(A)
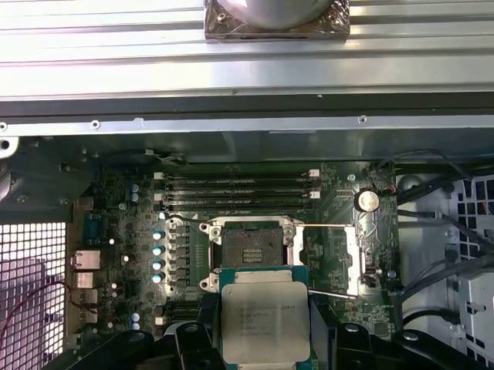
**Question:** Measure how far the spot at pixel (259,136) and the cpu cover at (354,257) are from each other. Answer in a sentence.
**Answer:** The direct distance between the spot at pixel (259,136) and the cpu cover at (354,257) works out to 15.6 cm.

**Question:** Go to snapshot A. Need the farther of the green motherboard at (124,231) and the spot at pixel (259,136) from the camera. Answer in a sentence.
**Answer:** For the green motherboard at (124,231) versus the spot at pixel (259,136), the deeper object is the green motherboard at (124,231).

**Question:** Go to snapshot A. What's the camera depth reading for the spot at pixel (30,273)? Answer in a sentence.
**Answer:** In camera coordinates, the spot at pixel (30,273) has a depth of 22.4 cm.

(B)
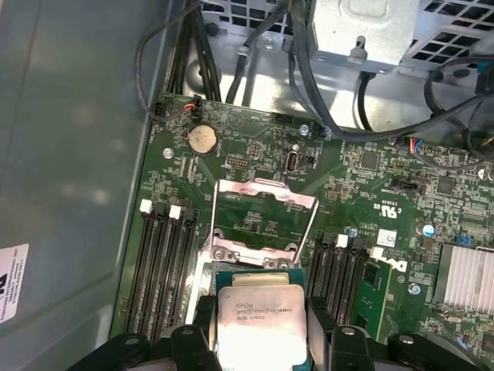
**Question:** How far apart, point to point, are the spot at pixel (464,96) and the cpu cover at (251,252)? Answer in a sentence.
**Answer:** The spot at pixel (464,96) and the cpu cover at (251,252) are 20.8 cm apart.

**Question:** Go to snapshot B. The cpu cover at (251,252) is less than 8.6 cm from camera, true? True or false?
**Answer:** false

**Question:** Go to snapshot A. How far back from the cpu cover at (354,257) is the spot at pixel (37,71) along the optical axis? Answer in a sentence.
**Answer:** The range offset of the spot at pixel (37,71) beyond the cpu cover at (354,257) is 4.8 cm.

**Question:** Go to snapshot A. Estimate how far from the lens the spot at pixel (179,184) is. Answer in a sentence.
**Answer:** From where the picture was taken, the spot at pixel (179,184) is about 30.3 cm away.

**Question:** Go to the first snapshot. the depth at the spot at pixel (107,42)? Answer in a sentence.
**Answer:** From where the picture was taken, the spot at pixel (107,42) is about 33.7 cm away.

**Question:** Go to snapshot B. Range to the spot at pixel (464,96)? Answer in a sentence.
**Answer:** By my estimate, the spot at pixel (464,96) is 24.0 cm from the camera.

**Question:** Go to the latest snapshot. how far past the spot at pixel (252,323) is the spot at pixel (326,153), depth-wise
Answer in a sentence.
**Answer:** Relative to the camera, the spot at pixel (326,153) is deeper than the spot at pixel (252,323) by 7.7 cm.

